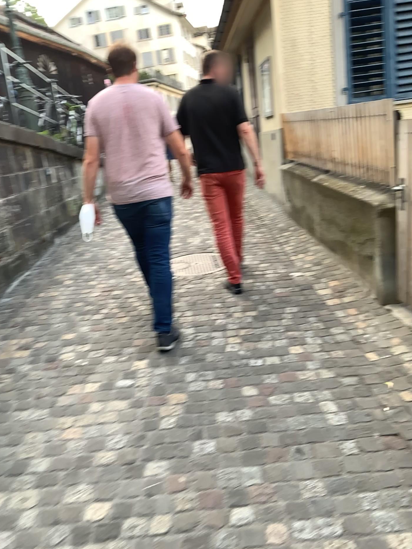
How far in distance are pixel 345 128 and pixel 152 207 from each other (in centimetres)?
176

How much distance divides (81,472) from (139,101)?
2.01 meters

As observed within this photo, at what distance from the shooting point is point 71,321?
3566 mm

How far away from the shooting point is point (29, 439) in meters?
2.25

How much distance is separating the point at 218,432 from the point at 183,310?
147 centimetres

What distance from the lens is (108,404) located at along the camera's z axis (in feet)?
8.09

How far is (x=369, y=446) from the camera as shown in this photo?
6.55 feet

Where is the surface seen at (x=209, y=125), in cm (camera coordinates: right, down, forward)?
(3, -111, 350)

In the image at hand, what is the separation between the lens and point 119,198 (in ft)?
9.44

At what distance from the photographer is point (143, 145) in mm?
2781

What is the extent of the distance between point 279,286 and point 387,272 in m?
0.93

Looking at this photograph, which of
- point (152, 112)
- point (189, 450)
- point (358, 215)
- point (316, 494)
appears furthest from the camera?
point (358, 215)

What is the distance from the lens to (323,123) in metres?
4.14

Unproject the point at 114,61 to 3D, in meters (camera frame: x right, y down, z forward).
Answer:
(-0.54, -1.27, 2.80)

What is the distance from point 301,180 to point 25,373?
3.36 metres

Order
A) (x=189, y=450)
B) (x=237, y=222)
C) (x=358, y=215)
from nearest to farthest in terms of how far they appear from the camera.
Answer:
1. (x=189, y=450)
2. (x=358, y=215)
3. (x=237, y=222)

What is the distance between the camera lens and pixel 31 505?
186 cm

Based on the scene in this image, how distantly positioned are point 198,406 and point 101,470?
574 millimetres

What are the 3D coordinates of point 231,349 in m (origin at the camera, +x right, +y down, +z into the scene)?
(0.16, 0.47, 2.92)

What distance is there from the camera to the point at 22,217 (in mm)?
4859

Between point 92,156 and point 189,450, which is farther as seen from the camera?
point 92,156

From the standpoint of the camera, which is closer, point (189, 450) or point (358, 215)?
point (189, 450)
